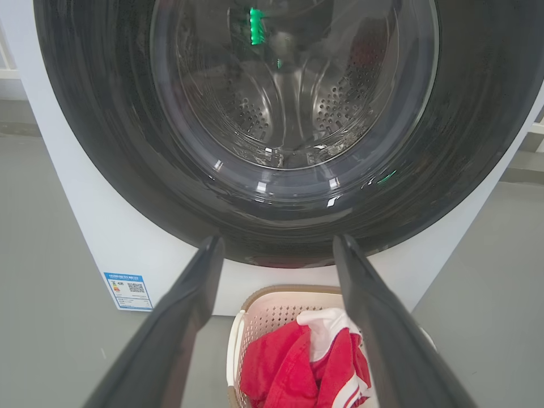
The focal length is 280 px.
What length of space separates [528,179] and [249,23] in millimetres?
1584

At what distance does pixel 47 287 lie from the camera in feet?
1.866

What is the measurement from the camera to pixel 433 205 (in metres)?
0.361

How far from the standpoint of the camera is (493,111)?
11.82 inches

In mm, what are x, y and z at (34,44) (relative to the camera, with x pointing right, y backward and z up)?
(-244, -283, 165)

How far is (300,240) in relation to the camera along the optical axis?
0.414 metres

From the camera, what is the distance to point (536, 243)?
0.962 m

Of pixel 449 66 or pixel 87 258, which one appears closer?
pixel 449 66

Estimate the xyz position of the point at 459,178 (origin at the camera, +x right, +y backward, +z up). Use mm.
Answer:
(235, -339, 32)

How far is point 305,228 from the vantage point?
40.8 cm

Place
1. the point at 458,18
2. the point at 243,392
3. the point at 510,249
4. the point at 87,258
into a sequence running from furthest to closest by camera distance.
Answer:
the point at 510,249, the point at 87,258, the point at 243,392, the point at 458,18

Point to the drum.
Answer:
(289, 102)

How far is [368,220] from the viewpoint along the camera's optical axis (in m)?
0.399

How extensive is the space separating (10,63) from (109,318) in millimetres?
1018

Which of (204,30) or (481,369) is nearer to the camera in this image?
(204,30)

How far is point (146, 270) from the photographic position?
0.475m

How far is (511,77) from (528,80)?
0.015 metres

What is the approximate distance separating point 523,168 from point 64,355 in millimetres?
1806
